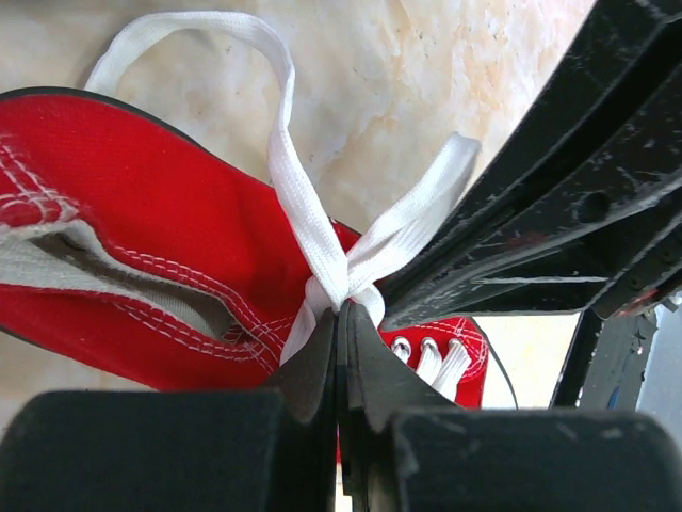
Assess if the spot at (x=85, y=117) is at a larger distance from the camera than the spot at (x=539, y=220).
No
Assess if the spot at (x=519, y=368) is at a larger distance from the camera than the spot at (x=265, y=219).
Yes
Assess if the spot at (x=567, y=164) is at a larger distance from the camera than the spot at (x=440, y=111).
No
Does the spot at (x=578, y=127) sit beyond the 20 cm mark from the camera?
No
Tell me how far it is between the spot at (x=567, y=164) and the spot at (x=519, y=368). Use centimetres. Leave out the unit.
21.3
